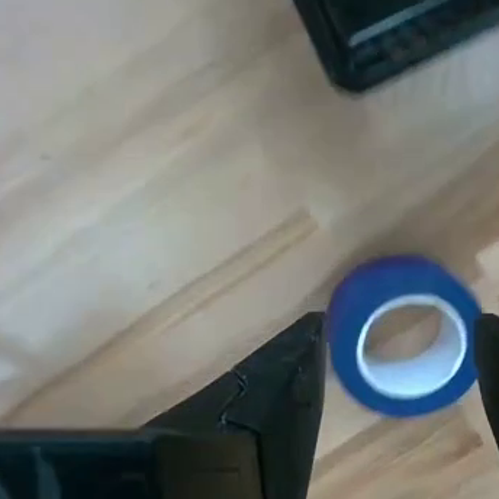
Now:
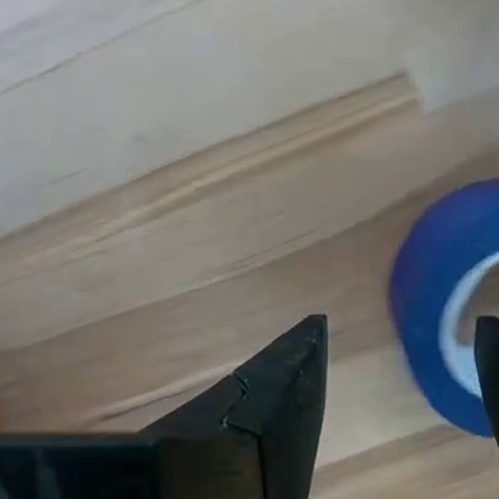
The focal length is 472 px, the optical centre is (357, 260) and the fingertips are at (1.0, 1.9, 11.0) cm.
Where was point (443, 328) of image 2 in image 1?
[358, 357]
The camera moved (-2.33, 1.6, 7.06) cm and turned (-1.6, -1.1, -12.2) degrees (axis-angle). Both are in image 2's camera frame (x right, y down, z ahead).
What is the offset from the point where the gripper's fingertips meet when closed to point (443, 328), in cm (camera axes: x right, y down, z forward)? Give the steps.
Match in image 1: (358, 357)
Lens distortion: small
With the camera's turn undone = (358, 357) rotated by (1.6, 1.1, 12.2) degrees = (348, 342)
Disparity in x = 348 - 443 = -95 px
Pixels from centre = 348 - 357 = -9 px
Depth = (focal length · move right - pixels from centre · move ahead) / disparity = (472 · (-2.33) - (-9) · 7.06) / (-95) = (-1099.76 - (-63.54)) / (-95) = -1036.22 / (-95) = 10.9 cm
Right of the camera = (x - centre x) · depth / focal length = (443 - 357) · 10.9 / 472 = 2.0 cm
Down from the camera = (y - centre y) · depth / focal length = (328 - 260) · 10.9 / 472 = 1.6 cm
Offset = (right, down, depth) - fingertips = (2.0, 1.6, 10.9) - (1.0, 1.9, 11.0) = (1.0, -0.3, -0.1) cm
Would the fingertips close on that exact spot? yes
